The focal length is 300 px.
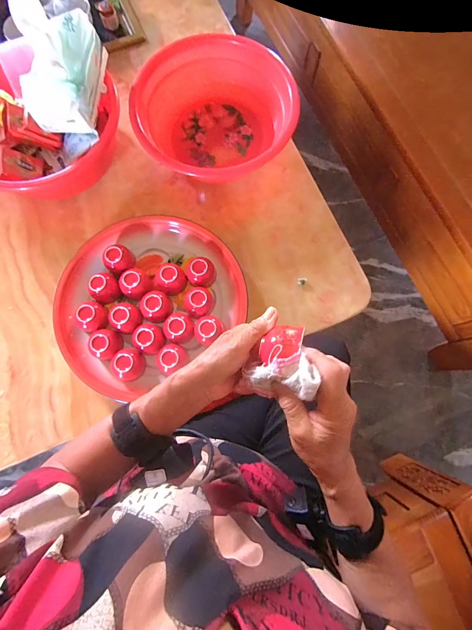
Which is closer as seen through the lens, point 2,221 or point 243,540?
point 243,540

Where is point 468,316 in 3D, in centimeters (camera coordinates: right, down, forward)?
(69.4, 0.4, 90.8)

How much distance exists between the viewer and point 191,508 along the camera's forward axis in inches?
9.90

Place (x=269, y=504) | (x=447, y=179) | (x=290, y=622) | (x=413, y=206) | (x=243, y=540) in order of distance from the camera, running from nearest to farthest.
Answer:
(x=290, y=622), (x=243, y=540), (x=269, y=504), (x=447, y=179), (x=413, y=206)

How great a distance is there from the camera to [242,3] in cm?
145.9

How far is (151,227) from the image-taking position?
0.592m

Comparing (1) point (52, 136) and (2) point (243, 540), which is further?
(1) point (52, 136)

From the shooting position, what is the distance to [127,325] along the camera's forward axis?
0.545m

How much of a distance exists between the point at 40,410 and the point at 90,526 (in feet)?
1.204

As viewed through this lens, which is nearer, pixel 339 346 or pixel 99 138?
pixel 99 138

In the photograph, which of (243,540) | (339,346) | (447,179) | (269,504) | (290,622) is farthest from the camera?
(339,346)

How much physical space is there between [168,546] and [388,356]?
3.688 ft

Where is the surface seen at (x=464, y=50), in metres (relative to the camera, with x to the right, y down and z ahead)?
(0.761, -0.881, 1.015)

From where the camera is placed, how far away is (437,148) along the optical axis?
34.75 inches

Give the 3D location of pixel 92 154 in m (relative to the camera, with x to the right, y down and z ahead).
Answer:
(-0.256, -0.285, 0.542)

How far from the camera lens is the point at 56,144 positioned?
0.563 m

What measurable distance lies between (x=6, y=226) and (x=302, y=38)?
1219mm

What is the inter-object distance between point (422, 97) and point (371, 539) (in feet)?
3.874

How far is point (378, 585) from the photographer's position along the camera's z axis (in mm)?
310

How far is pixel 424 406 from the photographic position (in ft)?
3.588

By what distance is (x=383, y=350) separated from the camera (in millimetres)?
1156

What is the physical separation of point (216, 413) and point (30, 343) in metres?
0.363

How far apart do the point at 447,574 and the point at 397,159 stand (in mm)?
1064
